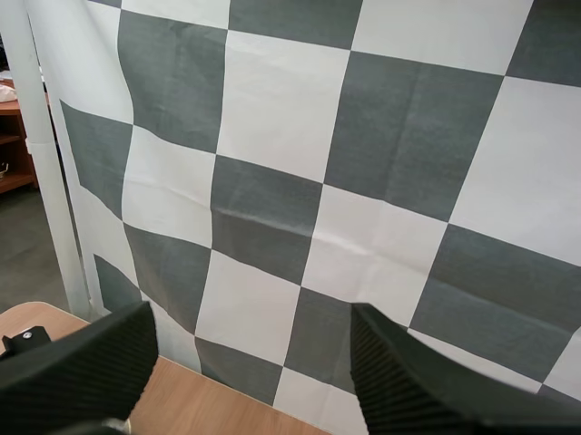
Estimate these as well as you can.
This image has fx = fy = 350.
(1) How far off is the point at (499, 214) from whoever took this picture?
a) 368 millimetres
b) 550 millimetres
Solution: a) 368 millimetres
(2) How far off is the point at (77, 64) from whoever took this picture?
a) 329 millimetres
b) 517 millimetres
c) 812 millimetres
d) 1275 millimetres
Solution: b) 517 millimetres
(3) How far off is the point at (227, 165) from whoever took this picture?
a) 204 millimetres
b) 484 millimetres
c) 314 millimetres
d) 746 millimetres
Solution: b) 484 millimetres
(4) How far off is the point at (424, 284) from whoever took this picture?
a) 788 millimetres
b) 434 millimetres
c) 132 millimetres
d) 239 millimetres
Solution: b) 434 millimetres
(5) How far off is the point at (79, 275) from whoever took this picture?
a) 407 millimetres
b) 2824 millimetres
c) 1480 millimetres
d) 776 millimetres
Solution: d) 776 millimetres
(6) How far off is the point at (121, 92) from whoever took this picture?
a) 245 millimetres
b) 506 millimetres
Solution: b) 506 millimetres
